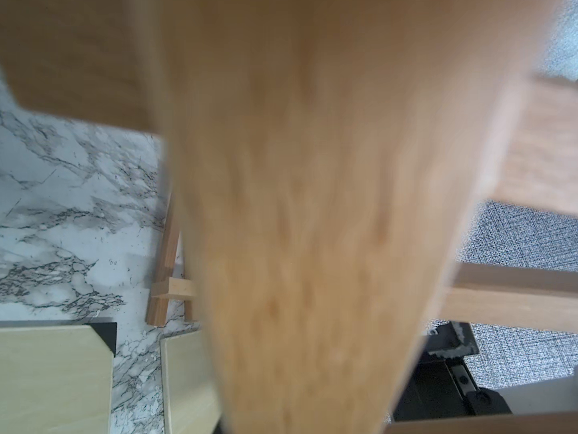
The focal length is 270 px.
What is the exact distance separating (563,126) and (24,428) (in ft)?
1.13

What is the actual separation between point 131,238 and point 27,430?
0.636 ft

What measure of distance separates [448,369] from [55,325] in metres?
0.33

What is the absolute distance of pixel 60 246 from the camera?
0.26 meters

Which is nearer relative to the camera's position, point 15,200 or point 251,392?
point 251,392

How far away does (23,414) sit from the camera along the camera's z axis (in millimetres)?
205

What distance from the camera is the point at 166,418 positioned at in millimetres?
327

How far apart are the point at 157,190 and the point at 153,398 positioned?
0.875 ft

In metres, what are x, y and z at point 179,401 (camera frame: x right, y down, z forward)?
(-0.146, 0.231, 0.352)

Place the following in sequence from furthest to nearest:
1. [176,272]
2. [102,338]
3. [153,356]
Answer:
[176,272] > [153,356] > [102,338]

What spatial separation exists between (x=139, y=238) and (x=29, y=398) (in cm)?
18.4

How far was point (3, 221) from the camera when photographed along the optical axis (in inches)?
8.82

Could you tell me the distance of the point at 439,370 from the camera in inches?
7.37

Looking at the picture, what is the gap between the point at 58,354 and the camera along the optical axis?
0.24 m

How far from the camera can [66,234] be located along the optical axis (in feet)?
0.88

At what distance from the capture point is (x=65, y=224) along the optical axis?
0.889 feet

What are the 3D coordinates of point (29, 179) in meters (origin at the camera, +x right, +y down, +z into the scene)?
(-0.247, -0.033, 0.250)

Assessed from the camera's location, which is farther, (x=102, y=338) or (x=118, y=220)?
(x=118, y=220)

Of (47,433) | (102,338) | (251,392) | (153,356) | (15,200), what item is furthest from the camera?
(153,356)

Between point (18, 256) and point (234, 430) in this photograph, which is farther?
point (18, 256)

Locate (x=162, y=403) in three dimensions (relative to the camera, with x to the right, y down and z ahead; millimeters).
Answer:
(-158, 219, 329)

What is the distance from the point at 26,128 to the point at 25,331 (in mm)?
180

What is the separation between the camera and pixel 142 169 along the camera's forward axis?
15.59 inches
